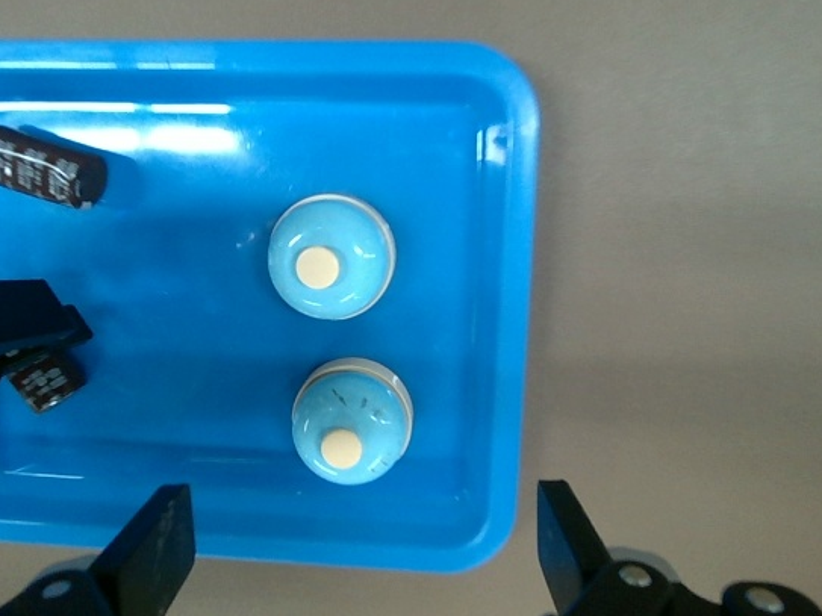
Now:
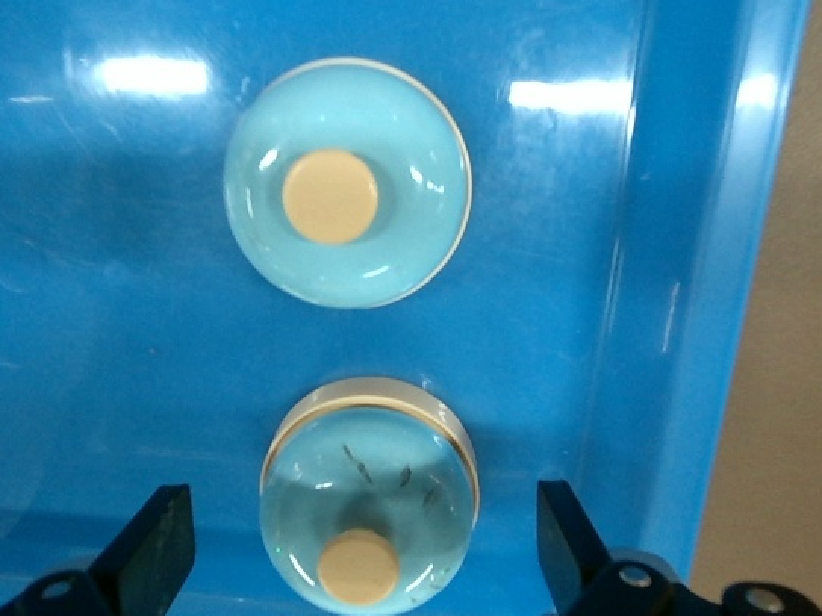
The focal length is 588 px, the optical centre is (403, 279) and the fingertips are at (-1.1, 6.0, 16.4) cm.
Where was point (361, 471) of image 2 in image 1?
[341, 401]
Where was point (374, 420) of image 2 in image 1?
[348, 377]
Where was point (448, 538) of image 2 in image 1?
[389, 434]
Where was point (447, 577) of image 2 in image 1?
[391, 458]
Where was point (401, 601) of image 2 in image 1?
[367, 471]
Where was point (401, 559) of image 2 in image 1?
[364, 445]
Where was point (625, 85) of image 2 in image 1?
[469, 193]
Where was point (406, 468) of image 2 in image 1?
[364, 399]
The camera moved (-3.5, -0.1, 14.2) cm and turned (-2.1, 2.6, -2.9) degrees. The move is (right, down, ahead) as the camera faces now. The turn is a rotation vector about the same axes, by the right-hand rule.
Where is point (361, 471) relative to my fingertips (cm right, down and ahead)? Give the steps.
Match in image 1: (341, 401)
Lens distortion: small
Without the rotation = (341, 401) rotated by (2.1, -2.6, 2.9) degrees = (309, 375)
Disparity in y = 375 - 471 = -96 px
Pixels from centre = 375 - 279 = 96 px
Depth = (focal length * move down - pixels from centre * move ahead) / disparity = (588 * (-0.1) - 96 * 14.2) / (-96) = (-58.8 - 1363.2) / (-96) = -1422 / (-96) = 14.8 cm
Right of the camera = (x - centre x) * depth / focal length = (361 - 403) * 14.8 / 588 = -1.1 cm
Down from the camera = (y - centre y) * depth / focal length = (471 - 279) * 14.8 / 588 = 4.8 cm
From the fingertips = (right, down, depth) - fingertips = (-1.1, 4.8, 14.8) - (-1.1, 6.0, 16.4) = (0.0, -1.2, -1.6) cm
Between the fingers? maybe
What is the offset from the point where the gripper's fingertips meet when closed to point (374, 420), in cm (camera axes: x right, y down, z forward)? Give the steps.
Match in image 1: (348, 377)
Lens distortion: small
Without the rotation = (348, 377) rotated by (2.1, -2.6, 2.9) degrees = (317, 352)
Disparity in y = 352 - 420 = -68 px
Pixels from centre = 352 - 279 = 73 px
Depth = (focal length * move down - pixels from centre * move ahead) / disparity = (588 * (-0.1) - 73 * 14.2) / (-68) = (-58.8 - 1036.6) / (-68) = -1095.4 / (-68) = 16.1 cm
Right of the camera = (x - centre x) * depth / focal length = (374 - 403) * 16.1 / 588 = -0.8 cm
Down from the camera = (y - centre y) * depth / focal length = (420 - 279) * 16.1 / 588 = 3.9 cm
From the fingertips = (right, down, depth) - fingertips = (-0.8, 3.9, 16.1) - (-1.1, 6.0, 16.4) = (0.3, -2.1, -0.3) cm
Between the fingers? no
